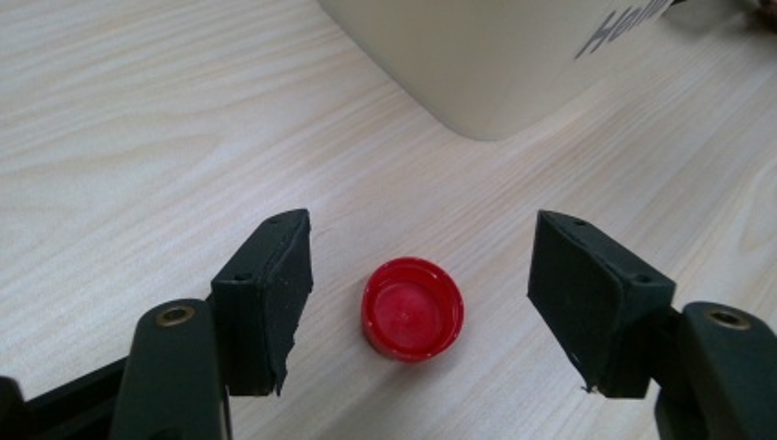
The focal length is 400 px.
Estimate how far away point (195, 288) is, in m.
0.13
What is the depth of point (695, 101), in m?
0.23
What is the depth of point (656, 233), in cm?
17.4
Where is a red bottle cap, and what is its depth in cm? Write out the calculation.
Position in the image: (413, 307)
Opposite edges: (413, 257), (413, 362)
Apparent size = 362 − 257 = 105 px
Actual size ≈ 3.3 cm
Depth = focal length × actual size / apparent size = 400 × 3.3 / 105 = 12.6 cm
